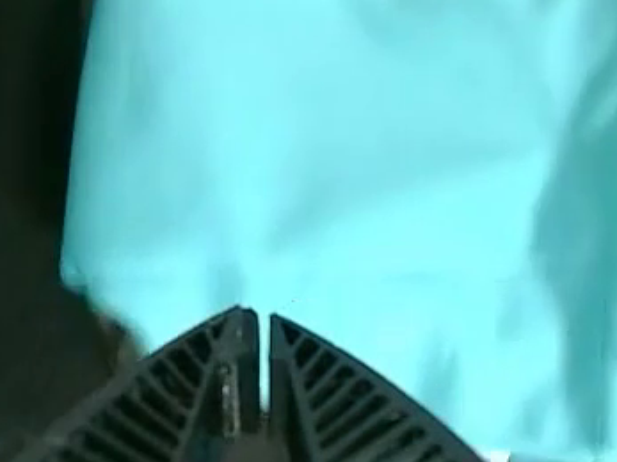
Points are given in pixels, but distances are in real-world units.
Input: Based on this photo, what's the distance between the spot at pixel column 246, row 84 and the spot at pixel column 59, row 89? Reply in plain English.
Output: Looks like 0.056 m.
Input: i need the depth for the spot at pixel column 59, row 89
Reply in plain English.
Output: Maybe 0.233 m.
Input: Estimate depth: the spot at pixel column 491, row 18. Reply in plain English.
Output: The depth is 0.235 m.
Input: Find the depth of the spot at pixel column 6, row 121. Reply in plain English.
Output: Roughly 0.230 m.
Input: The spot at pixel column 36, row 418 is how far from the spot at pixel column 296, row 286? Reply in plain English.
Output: Close to 0.084 m.
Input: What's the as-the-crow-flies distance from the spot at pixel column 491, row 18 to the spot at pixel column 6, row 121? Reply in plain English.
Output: approx 0.144 m
